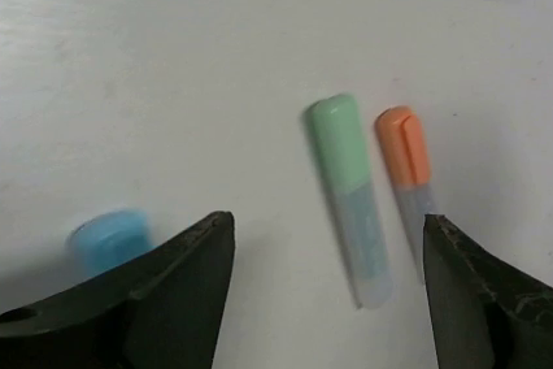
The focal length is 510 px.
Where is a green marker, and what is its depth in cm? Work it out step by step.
Location: (335, 117)
Edges: (334, 205), (372, 197)
Apparent size = √((372 − 334)² + (205 − 197)²) = 39 px
Actual size ≈ 2.0 cm
Distance from the camera = focal length × actual size / apparent size = 510 × 2.0 / 39 = 26.2 cm
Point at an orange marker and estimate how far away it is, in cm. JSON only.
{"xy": [399, 126], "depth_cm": 28.1}
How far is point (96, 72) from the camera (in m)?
0.172
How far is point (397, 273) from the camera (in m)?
0.310
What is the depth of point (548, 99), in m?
0.475
